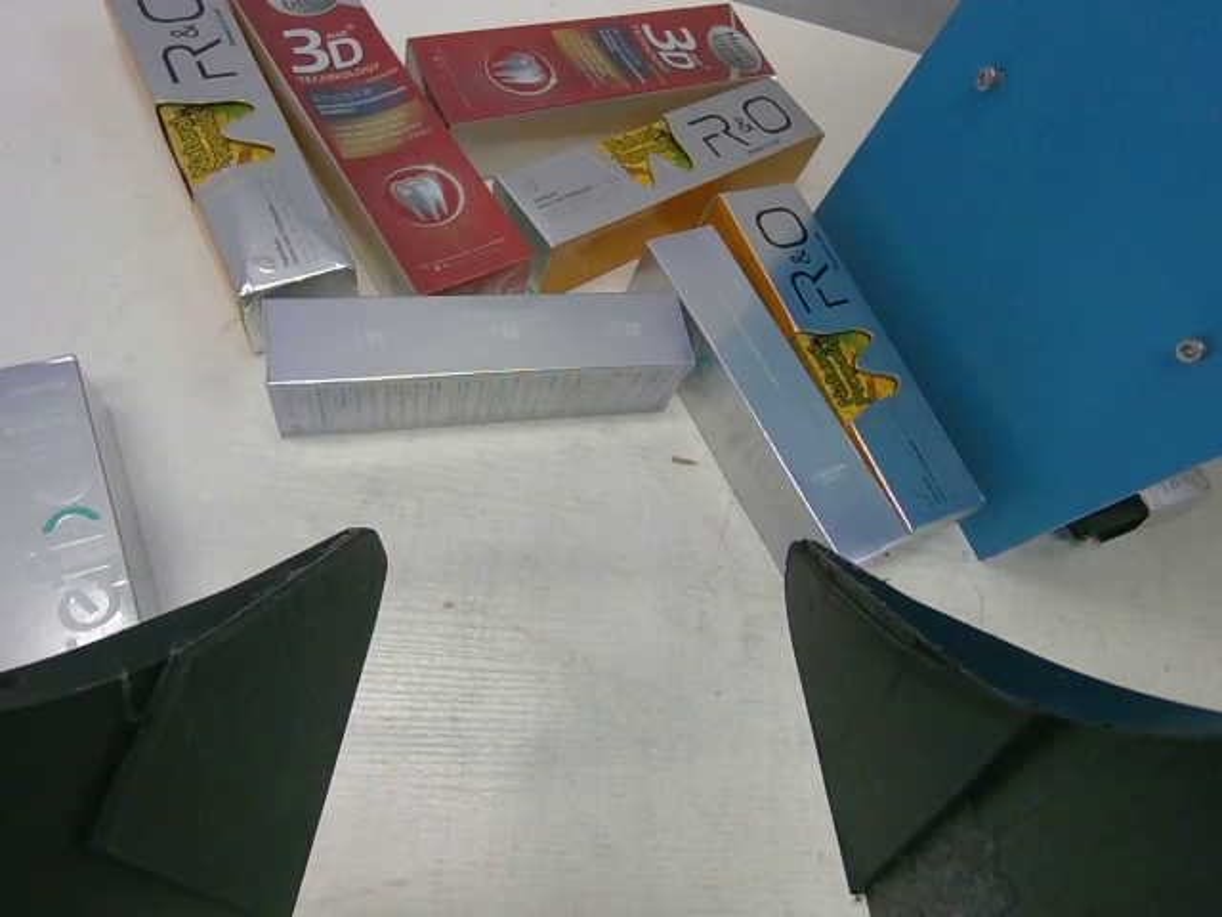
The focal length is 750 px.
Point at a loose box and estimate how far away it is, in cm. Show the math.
Position in the image: (476, 362)
Edges: (265, 369), (691, 357)
Size in the image = √((691 - 265)² + (369 - 357)²) = 426 px
Actual size ≈ 16.5 cm
Distance = focal length · actual size / size in the image = 750 · 16.5 / 426 = 29.0 cm
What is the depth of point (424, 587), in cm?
29.2
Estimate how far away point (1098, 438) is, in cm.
29.1
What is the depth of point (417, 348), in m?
0.286
